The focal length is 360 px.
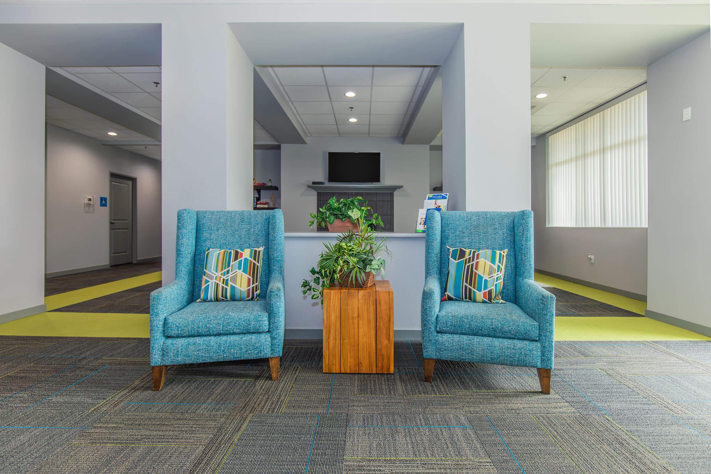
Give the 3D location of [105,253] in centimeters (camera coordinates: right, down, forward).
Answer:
(-544, 36, 779)

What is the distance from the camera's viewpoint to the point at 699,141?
312cm

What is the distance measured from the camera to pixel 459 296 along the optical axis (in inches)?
90.3

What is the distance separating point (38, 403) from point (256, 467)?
137cm

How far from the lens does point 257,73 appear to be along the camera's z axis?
4156 millimetres

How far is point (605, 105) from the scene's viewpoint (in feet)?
17.0

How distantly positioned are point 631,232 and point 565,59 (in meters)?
2.58

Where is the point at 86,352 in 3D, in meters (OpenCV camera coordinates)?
(-1.98, 0.85, 2.64)

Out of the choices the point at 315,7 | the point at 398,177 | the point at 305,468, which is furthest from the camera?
the point at 398,177

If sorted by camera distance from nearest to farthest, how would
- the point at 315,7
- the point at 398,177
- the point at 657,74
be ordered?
the point at 315,7
the point at 657,74
the point at 398,177

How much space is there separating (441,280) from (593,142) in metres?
4.65

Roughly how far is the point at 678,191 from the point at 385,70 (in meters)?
3.21

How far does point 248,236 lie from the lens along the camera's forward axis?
2.54 m

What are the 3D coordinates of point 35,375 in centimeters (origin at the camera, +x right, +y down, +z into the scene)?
(-199, 86, 223)

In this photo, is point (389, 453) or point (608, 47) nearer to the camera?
point (389, 453)

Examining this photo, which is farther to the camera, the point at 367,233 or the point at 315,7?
the point at 315,7

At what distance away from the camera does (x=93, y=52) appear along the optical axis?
3.50 m

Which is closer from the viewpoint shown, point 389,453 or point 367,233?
point 389,453

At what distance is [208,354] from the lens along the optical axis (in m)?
2.00

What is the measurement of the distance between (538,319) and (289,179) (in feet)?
20.3

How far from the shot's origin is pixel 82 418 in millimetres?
1739

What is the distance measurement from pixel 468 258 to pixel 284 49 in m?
2.62

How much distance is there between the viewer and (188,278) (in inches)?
94.1
